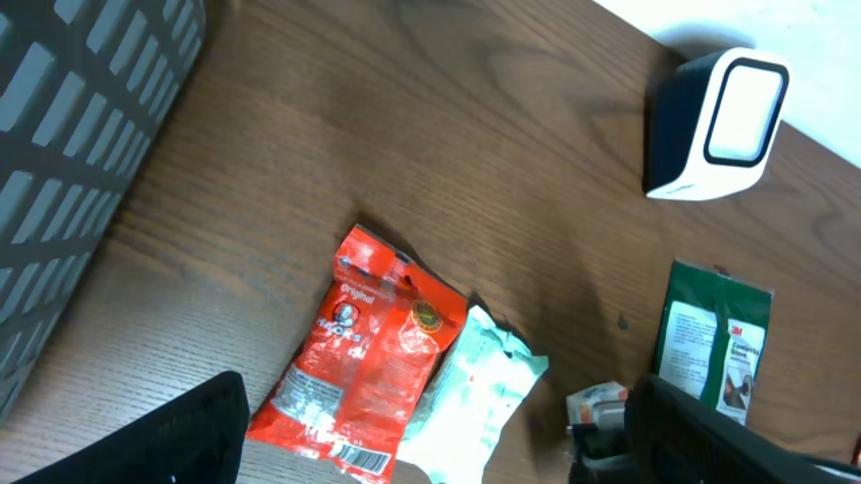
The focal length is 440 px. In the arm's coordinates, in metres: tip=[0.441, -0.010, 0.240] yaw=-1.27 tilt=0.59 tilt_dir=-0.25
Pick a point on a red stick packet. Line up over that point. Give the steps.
Red stick packet: pixel (337, 412)
Spot straight below the gripper: (326, 302)
Error right in the image: about 0.008 m
Error up in the image: about -0.074 m
Image right, in the arm's axes = (cos(yaw), sin(yaw)) = (cos(-1.27), sin(-1.27)) = (0.296, -0.955)
Image up, in the arm's axes = (-sin(yaw), cos(yaw)) = (0.955, 0.296)
Move = error right * image right + error up * image up = 0.008 * (0.296, -0.955) + (-0.074) * (0.955, 0.296) = (-0.068, -0.030) m
New position = tip + move = (0.441, -0.010) + (-0.068, -0.030) = (0.373, -0.040) m
Length of the move = sqrt((-0.068)^2 + (-0.030)^2) = 0.074 m
Already lined up (within 0.02 m)? 0.074 >= 0.02, so no
